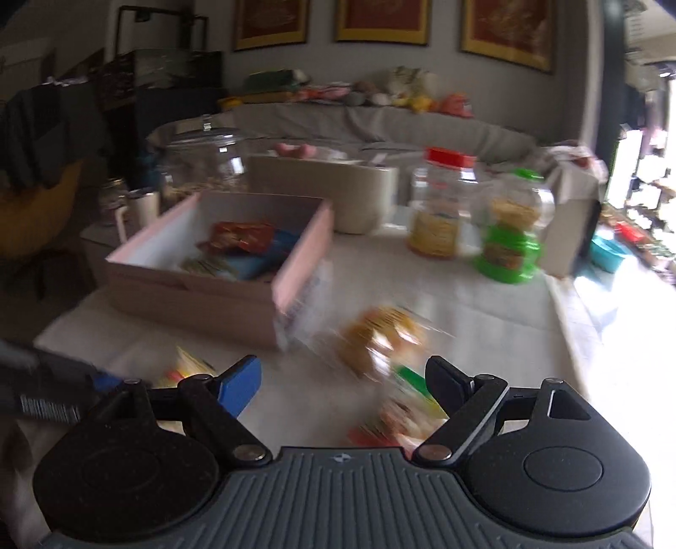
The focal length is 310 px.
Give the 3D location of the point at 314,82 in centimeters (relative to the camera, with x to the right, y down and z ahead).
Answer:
(-20.1, -150.9, 198.0)

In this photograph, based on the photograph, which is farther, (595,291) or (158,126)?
(158,126)

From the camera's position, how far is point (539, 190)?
331 millimetres

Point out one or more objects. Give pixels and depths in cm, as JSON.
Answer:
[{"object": "round yellow bun packet", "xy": [382, 338], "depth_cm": 24.0}]

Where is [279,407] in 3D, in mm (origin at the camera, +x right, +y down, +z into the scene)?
(-46, 90, 218)

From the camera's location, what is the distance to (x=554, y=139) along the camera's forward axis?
5.335ft

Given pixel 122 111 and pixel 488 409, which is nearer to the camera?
pixel 488 409

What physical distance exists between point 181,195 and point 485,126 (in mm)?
1809

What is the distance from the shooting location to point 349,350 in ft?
0.850

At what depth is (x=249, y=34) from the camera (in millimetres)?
1879

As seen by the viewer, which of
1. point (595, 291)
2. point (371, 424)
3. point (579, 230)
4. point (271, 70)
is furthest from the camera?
point (271, 70)

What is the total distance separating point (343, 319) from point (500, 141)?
1923mm

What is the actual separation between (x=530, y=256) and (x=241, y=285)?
14.24 inches

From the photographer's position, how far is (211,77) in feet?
6.547

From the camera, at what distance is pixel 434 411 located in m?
0.198

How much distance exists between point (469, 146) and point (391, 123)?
1.716 feet

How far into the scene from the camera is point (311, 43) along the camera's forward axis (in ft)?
6.005

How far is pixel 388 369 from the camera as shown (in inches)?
9.40
